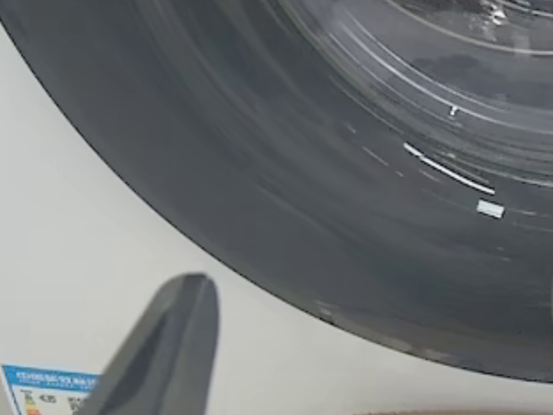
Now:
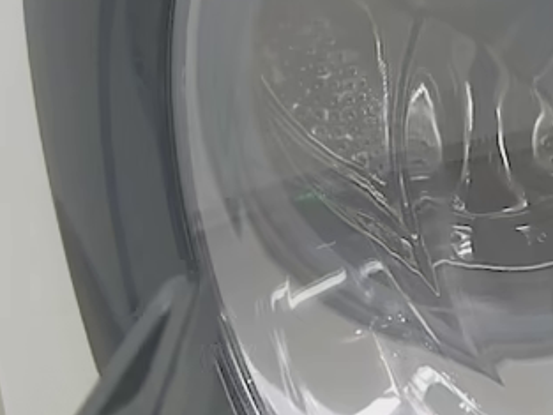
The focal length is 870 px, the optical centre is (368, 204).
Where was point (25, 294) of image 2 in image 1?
out of view
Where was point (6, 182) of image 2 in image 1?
out of view
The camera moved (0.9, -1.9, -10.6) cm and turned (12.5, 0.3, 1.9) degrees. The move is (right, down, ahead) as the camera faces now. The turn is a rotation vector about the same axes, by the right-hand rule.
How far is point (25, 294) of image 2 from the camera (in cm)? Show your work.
Match in image 1: out of view, so can't triangulate
Estimated depth ≈ 49.0 cm
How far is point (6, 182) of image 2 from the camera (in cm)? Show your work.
Match in image 1: out of view, so can't triangulate
Estimated depth ≈ 45.8 cm
